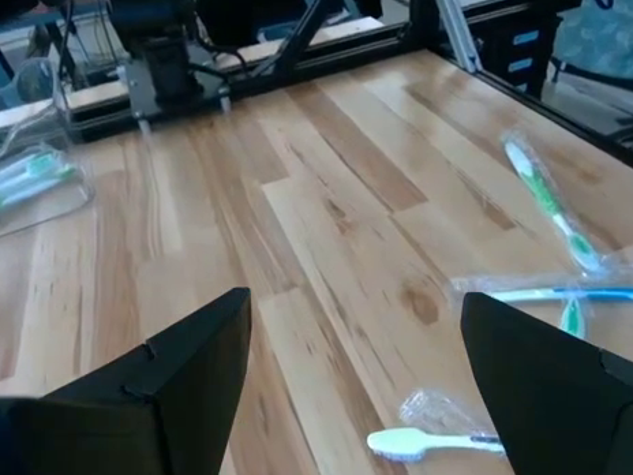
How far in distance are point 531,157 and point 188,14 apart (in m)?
0.415

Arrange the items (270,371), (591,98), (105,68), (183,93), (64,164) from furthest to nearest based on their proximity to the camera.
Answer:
(105,68) → (591,98) → (183,93) → (64,164) → (270,371)

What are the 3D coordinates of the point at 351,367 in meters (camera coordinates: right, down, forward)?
(0.023, 0.085, 0.289)

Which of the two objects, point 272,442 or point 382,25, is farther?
point 382,25

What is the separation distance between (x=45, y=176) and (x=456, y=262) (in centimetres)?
43.3

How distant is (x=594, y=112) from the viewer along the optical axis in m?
1.963

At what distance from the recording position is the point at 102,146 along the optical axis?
0.545 metres

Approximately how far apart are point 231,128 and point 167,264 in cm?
22.5

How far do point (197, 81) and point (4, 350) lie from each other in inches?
15.39

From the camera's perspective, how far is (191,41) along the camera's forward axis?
0.551 meters

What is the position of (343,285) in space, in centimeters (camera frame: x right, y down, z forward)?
(2.0, 3.7, 34.0)

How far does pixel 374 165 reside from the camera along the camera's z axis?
0.451 meters

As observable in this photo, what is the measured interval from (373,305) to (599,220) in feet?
0.670

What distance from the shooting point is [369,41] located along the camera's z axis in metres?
0.648

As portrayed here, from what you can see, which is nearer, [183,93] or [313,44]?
[183,93]

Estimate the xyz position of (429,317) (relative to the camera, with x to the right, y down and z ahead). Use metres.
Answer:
(0.079, 0.056, 0.309)

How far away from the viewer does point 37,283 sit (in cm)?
38.1

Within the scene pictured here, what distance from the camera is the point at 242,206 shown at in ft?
1.398

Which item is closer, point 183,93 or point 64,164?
point 64,164

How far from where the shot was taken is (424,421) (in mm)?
257

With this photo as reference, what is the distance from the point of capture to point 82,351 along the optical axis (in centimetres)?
32.2

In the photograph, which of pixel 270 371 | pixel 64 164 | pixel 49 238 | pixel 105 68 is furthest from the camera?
pixel 105 68

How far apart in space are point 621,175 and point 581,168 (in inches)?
1.27
